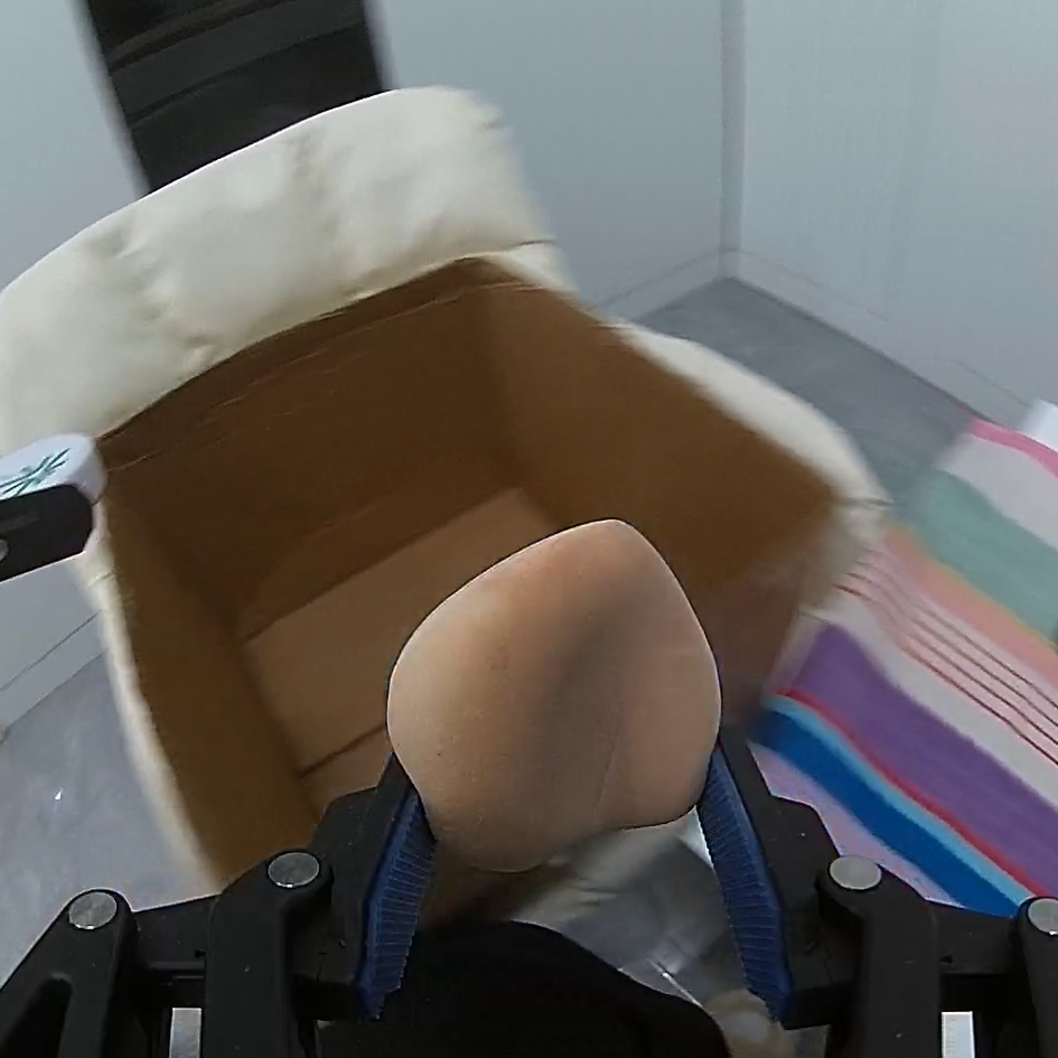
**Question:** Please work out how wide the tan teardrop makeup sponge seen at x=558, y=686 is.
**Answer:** The tan teardrop makeup sponge seen at x=558, y=686 measures 5.1 centimeters across.

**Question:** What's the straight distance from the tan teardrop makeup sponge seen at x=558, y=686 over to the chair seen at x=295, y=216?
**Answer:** The 3D distance between the tan teardrop makeup sponge seen at x=558, y=686 and the chair seen at x=295, y=216 comes to 54.5 centimeters.

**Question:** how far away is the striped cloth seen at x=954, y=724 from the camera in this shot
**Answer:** Along the camera's viewing axis, the striped cloth seen at x=954, y=724 is 36.9 centimeters out.

